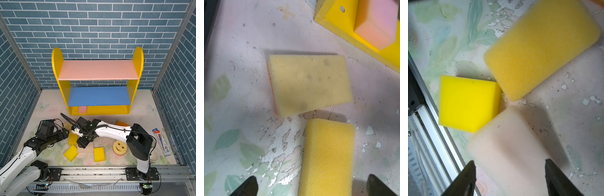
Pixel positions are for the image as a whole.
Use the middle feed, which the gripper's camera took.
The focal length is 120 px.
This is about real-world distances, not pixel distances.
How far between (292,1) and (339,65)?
112mm

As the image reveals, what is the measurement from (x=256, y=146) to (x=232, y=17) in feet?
0.485

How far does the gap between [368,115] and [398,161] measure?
0.126m

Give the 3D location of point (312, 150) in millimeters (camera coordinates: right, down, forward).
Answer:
(14, 61, 142)

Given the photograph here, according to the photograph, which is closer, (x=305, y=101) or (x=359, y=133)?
(x=305, y=101)

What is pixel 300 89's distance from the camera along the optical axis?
0.505 feet

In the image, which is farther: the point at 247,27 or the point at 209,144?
the point at 247,27

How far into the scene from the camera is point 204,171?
0.412 feet

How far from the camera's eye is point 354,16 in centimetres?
22.0

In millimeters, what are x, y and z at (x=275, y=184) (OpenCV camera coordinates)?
(-34, 101, 145)

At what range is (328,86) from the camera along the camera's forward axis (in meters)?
0.169

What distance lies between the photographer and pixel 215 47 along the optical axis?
0.149 meters

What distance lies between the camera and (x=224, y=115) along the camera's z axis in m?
0.140

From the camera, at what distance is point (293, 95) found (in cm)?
14.9

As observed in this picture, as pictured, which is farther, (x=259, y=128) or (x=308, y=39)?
(x=308, y=39)

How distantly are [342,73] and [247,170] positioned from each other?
0.567ft

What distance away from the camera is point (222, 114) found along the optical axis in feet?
0.458
